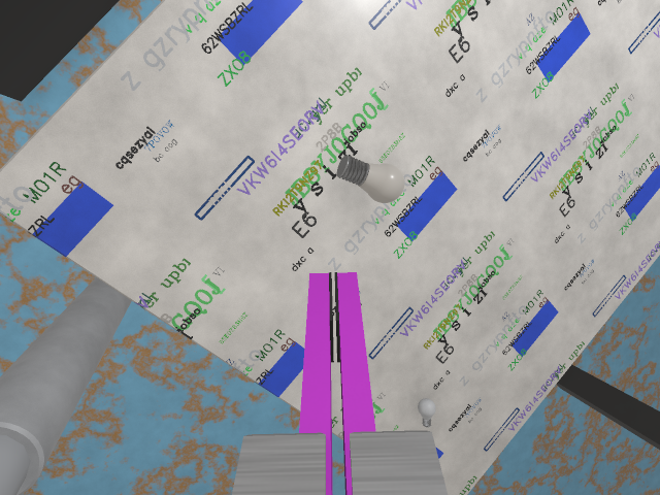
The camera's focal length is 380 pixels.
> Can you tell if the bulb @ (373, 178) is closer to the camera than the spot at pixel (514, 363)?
Yes
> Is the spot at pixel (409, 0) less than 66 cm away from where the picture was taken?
Yes
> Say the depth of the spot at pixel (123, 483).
Around 110.9 cm
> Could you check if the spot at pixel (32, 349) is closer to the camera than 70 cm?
Yes
